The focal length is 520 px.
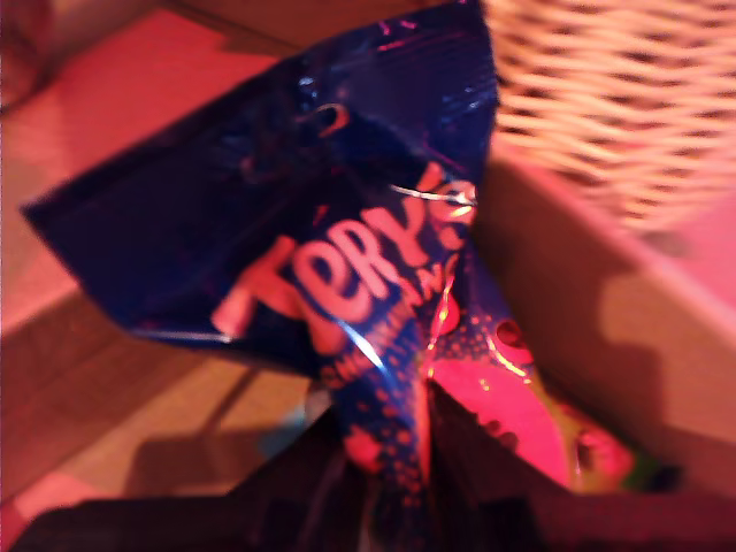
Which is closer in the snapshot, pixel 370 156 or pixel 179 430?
pixel 370 156

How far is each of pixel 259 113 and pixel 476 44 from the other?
50 mm

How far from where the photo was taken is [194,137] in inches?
4.02

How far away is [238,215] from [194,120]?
0.022 meters

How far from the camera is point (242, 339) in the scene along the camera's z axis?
0.088 metres

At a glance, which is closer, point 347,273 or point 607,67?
point 347,273

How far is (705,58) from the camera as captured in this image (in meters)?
0.124

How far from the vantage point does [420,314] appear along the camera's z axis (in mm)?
101

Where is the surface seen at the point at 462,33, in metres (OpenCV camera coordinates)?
(0.019, -0.054, 0.114)

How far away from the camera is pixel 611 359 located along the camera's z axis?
148 millimetres

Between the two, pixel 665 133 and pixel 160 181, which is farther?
pixel 665 133

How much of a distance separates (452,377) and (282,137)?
0.231 ft

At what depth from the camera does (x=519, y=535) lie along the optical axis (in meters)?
0.060

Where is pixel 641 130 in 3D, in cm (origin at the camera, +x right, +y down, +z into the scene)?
(7.1, -4.1, 14.1)

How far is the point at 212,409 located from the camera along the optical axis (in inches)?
5.99

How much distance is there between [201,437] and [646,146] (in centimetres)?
14.9

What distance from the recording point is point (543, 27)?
12.4cm

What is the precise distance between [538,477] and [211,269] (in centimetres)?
6.6

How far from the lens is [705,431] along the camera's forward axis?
0.137 m

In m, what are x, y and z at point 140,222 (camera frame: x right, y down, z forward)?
(-0.042, -0.011, 0.093)

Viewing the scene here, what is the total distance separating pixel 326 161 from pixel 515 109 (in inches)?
2.51
